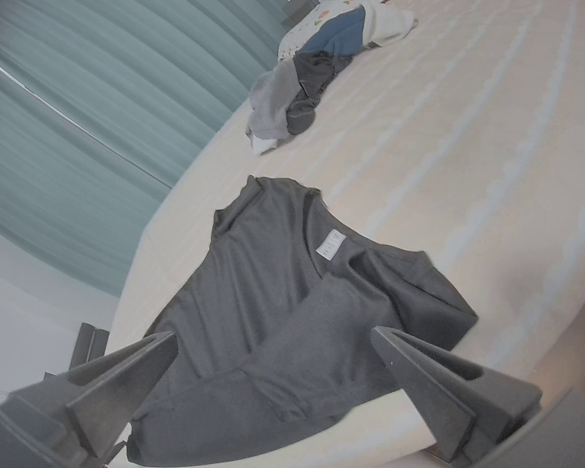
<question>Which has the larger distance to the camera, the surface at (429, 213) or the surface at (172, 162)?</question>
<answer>surface at (172, 162)</answer>
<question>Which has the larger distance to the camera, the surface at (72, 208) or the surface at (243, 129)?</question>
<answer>surface at (72, 208)</answer>
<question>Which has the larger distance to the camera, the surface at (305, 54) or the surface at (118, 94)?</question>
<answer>surface at (118, 94)</answer>
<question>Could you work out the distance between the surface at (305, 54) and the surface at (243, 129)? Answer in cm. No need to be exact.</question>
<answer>42</answer>
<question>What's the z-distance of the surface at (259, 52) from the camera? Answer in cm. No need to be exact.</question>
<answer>122</answer>
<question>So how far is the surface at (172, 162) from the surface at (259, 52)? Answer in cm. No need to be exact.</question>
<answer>105</answer>
